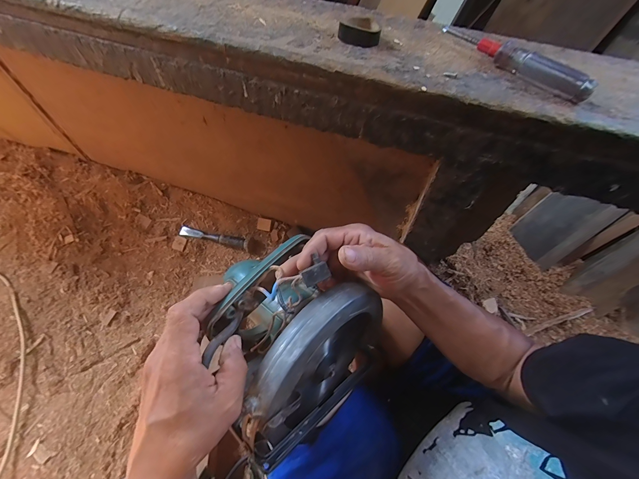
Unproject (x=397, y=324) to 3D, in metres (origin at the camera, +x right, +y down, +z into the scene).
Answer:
(0.127, 0.138, 0.458)

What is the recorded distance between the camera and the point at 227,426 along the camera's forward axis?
0.759 feet

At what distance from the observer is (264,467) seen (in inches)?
11.22

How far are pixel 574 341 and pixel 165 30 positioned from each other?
0.62 metres

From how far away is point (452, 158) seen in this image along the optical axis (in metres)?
0.36

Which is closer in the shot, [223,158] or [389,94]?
[389,94]

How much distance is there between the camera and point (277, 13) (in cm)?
37.5

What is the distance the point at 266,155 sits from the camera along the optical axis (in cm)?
67.1

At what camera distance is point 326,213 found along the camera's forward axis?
0.76 meters

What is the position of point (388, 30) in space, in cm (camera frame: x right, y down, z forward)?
(8.9, -27.1, 36.9)

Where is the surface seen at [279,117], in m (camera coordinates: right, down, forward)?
(-0.055, -0.168, 0.389)

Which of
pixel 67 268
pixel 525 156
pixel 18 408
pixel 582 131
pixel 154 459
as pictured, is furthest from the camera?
pixel 67 268

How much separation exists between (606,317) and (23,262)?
1.64 m

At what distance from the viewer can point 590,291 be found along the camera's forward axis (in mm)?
727

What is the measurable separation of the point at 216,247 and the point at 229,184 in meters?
0.21

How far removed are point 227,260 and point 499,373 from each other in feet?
2.38

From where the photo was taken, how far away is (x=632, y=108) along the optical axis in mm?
321

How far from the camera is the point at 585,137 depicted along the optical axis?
0.30m

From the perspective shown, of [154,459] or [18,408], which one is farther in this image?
[18,408]

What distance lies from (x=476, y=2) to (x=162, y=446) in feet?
2.97

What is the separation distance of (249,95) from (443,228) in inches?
14.03

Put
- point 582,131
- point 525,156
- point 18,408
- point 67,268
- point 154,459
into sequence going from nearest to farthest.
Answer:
point 154,459, point 582,131, point 525,156, point 18,408, point 67,268

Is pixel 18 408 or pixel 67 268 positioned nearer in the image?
pixel 18 408
